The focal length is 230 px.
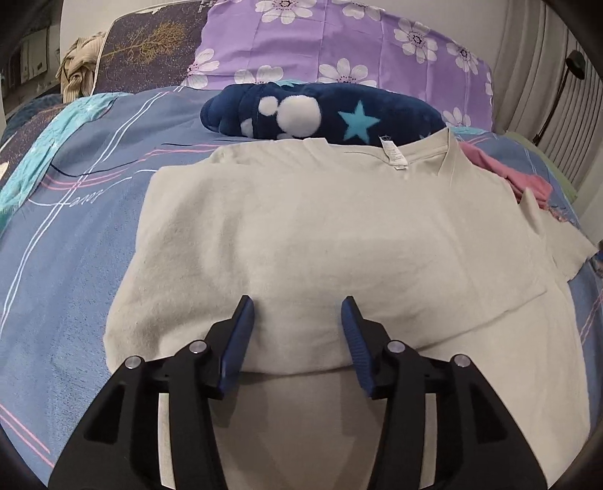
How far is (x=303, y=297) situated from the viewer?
0.12m

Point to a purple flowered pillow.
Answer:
[339, 41]

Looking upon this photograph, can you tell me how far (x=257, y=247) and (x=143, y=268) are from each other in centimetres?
6.7

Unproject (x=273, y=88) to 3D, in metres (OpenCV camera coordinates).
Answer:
(-0.037, -0.224, 0.274)

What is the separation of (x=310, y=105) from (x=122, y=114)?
38.2 centimetres

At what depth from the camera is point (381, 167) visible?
0.718ft

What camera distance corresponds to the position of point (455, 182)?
0.23 m

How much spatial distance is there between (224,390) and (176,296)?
0.06 metres

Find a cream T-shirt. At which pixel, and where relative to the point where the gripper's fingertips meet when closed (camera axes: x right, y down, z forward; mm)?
(320,233), offset (14, -42, 16)

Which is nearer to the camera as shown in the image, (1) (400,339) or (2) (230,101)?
(1) (400,339)

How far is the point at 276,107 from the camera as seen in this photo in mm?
266

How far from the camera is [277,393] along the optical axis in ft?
0.27

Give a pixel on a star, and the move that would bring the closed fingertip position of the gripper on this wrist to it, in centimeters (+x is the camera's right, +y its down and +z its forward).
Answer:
(358, 122), offset (7.5, -18.9, 12.4)

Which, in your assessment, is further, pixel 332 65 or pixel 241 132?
pixel 332 65

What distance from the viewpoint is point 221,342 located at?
7.8 cm

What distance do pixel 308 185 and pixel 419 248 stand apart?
0.10 m

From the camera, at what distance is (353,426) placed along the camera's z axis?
75 millimetres

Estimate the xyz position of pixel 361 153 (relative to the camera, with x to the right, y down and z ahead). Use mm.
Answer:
(68, -101, 234)

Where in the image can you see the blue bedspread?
[68,241]

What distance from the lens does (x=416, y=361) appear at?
0.07 metres

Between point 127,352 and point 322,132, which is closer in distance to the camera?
point 127,352
